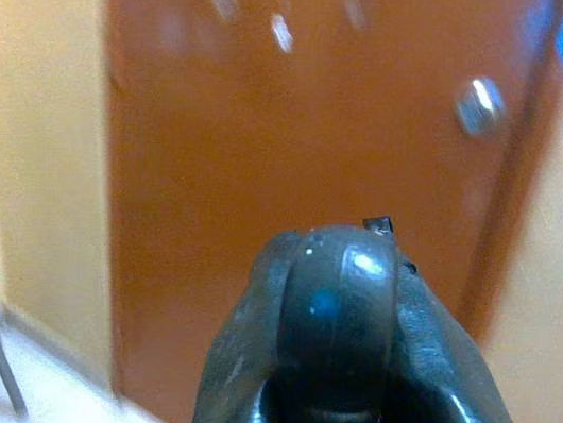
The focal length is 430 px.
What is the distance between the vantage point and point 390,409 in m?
0.060

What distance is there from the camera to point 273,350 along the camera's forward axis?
60 millimetres

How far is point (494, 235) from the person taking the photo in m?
0.602

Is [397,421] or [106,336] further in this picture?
[106,336]

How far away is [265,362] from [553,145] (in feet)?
2.000

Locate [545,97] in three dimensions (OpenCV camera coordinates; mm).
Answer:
(335, -145, 539)

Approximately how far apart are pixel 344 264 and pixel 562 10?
0.610 meters

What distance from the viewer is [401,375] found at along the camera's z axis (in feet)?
0.189

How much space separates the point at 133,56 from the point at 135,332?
64.4cm

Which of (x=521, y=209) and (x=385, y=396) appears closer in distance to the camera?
(x=385, y=396)

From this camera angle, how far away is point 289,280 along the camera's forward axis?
6.4 cm

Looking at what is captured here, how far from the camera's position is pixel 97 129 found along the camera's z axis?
99.7 cm

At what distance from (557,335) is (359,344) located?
0.653 meters

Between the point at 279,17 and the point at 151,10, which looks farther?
the point at 151,10

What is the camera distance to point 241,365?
0.061 meters

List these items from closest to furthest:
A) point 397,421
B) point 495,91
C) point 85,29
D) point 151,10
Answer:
point 397,421 < point 495,91 < point 151,10 < point 85,29

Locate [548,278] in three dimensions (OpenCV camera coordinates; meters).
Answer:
(0.364, 0.092, 0.573)

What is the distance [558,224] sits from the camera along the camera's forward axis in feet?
1.831

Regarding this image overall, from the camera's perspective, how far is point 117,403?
3.901 feet

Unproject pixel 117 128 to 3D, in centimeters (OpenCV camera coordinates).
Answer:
(-35.6, -18.2, 96.3)

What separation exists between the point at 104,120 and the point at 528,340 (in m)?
0.917

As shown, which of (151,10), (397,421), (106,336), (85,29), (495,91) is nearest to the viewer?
(397,421)

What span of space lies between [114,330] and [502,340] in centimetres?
92.1
